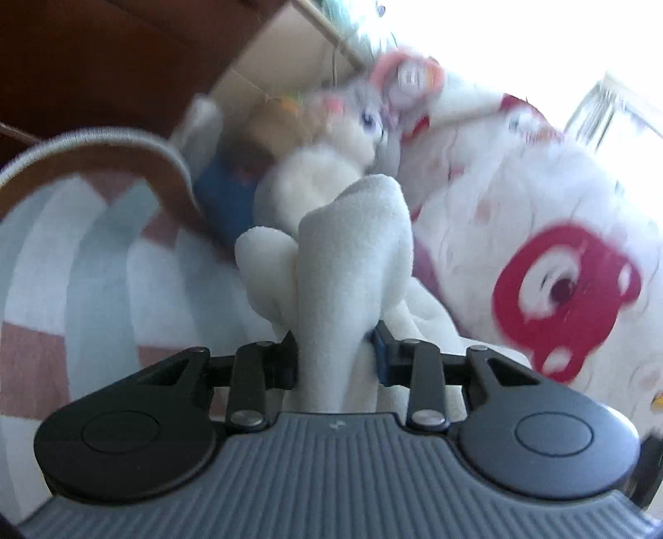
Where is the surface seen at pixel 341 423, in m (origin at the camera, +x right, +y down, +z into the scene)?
(0.001, 0.034, 0.062)

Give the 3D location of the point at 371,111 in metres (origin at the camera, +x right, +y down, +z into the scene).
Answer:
(0.054, -0.243, 0.442)

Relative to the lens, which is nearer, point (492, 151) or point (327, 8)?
point (327, 8)

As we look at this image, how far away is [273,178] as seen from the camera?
1.086 ft

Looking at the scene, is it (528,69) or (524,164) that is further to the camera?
(528,69)

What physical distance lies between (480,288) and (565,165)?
319 mm

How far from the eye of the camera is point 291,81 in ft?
1.41

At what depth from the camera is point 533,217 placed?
44.8cm

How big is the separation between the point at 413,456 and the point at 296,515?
2.5 centimetres

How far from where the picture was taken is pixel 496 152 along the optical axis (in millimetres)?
499

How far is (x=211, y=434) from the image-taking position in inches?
2.11

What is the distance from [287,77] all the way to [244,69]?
0.232 feet

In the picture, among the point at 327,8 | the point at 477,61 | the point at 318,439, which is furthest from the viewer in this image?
the point at 477,61

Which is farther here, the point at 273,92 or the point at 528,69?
the point at 528,69

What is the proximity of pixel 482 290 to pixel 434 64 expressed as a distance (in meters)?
0.44

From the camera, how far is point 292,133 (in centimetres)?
34.7

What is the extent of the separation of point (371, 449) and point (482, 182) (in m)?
0.52

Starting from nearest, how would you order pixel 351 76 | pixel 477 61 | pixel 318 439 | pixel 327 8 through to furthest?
1. pixel 318 439
2. pixel 327 8
3. pixel 351 76
4. pixel 477 61

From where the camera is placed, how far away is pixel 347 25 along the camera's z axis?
0.40m

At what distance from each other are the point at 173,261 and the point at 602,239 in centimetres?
63.6

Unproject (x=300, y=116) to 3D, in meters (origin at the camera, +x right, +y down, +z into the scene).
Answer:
(-0.050, -0.209, 0.395)

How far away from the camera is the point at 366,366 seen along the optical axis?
0.414 feet

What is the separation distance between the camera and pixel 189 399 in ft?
0.21
